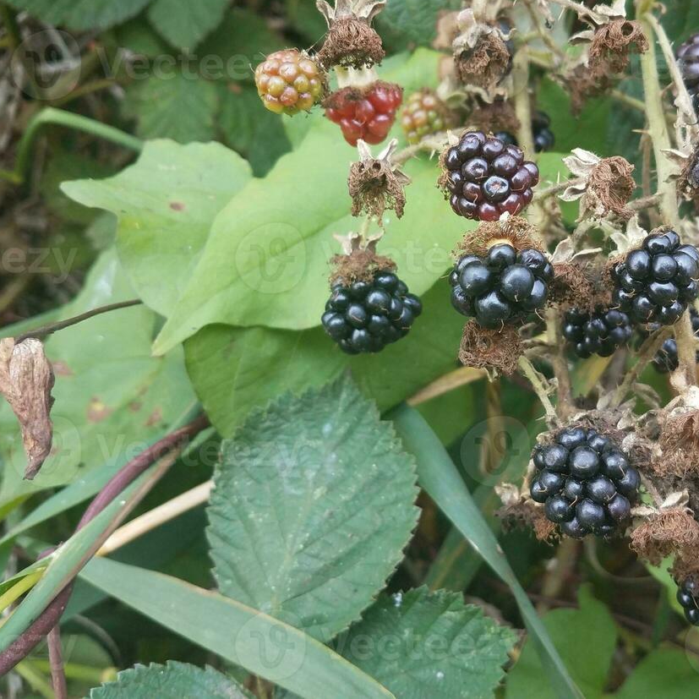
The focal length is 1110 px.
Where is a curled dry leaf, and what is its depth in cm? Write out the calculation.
Location: (28, 395)
Edge pixels: (11, 337), (39, 471)
Apparent size = sqrt((39 - 11)^2 + (471 - 337)^2) = 137 px
Real size: about 2.5 cm
Distance = focal length * real size / apparent size = 1110 * 2.5 / 137 = 20.3 cm
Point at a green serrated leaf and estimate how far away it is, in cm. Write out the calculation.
Location: (311, 509)
Edge pixels: (287, 622), (340, 379)
Apparent size = sqrt((340 - 287)^2 + (622 - 379)^2) = 249 px
Real size: about 4.7 cm
Distance = focal length * real size / apparent size = 1110 * 4.7 / 249 = 21.0 cm
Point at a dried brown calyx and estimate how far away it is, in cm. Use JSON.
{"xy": [350, 32], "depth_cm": 19.0}
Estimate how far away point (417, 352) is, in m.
0.226
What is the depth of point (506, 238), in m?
0.176
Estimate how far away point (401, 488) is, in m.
0.212
